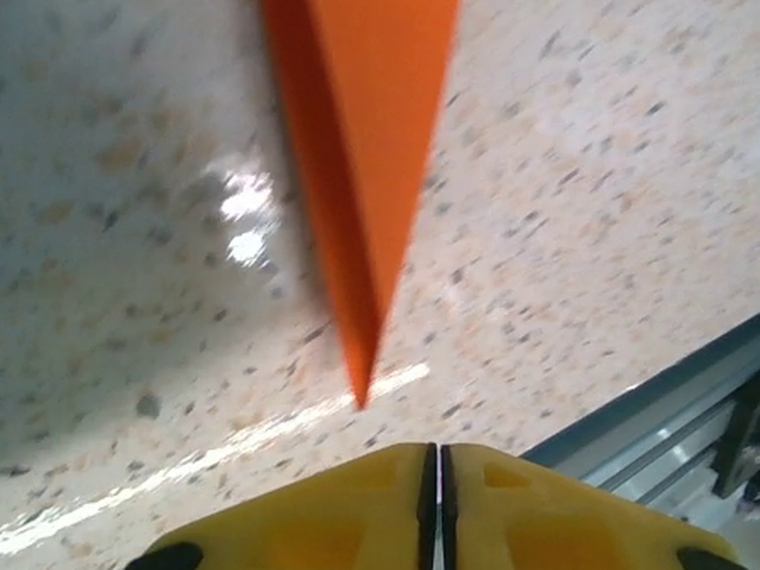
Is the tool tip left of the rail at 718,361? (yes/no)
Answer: Yes
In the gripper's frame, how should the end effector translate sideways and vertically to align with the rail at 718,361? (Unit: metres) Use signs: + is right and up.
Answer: [0.115, -0.097]
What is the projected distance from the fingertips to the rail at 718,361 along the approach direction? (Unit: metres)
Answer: 0.151
